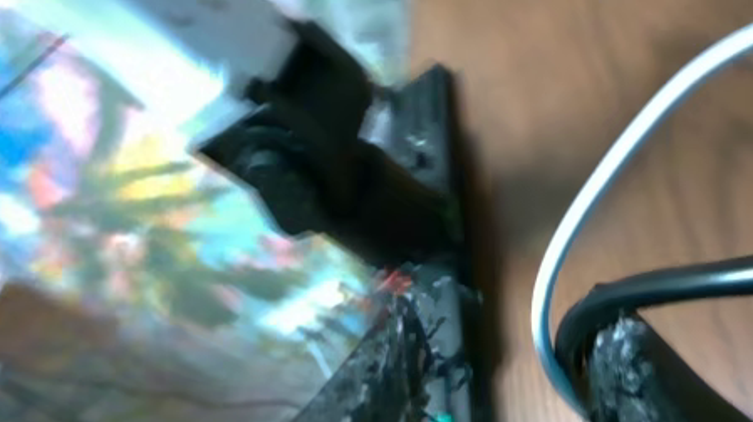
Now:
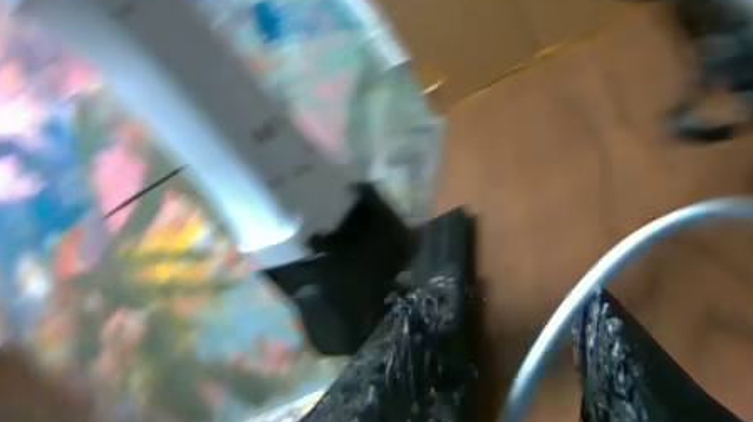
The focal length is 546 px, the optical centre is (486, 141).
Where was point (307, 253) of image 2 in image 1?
[245, 111]
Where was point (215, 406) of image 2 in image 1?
[235, 306]
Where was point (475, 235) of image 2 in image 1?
[455, 91]
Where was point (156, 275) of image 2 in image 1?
[143, 192]
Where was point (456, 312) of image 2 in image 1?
[445, 173]
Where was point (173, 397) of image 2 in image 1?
[192, 305]
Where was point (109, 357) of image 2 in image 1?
[119, 276]
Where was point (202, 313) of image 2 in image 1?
[199, 222]
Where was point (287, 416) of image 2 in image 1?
[308, 305]
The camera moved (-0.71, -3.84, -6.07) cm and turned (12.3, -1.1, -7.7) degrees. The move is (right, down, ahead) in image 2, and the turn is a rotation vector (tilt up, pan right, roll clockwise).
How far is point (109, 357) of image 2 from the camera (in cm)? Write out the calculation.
In image 1: (119, 276)
Lens distortion: small
With the camera's turn undone = (119, 276) rotated by (-12.3, 1.1, 7.7) degrees = (85, 351)
Parallax in x = 85 - 109 = -24 px
Pixels from centre = 85 - 486 = -401 px
Depth = (focal length * move right - pixels from centre * move ahead) / parallax = (546 * (-0.71) - (-401) * (-6.07)) / (-24) = (-387.66 - 2434.07) / (-24) = -2821.73 / (-24) = 117.6 cm
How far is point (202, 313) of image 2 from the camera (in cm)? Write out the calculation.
In image 1: (199, 222)
Lens distortion: small
With the camera's turn undone = (199, 222) rotated by (-12.3, 1.1, 7.7) degrees = (182, 305)
Parallax in x = 182 - 202 = -20 px
Pixels from centre = 182 - 486 = -304 px
Depth = (focal length * move right - pixels from centre * move ahead) / parallax = (546 * (-0.71) - (-304) * (-6.07)) / (-20) = (-387.66 - 1845.28) / (-20) = -2232.94 / (-20) = 111.6 cm
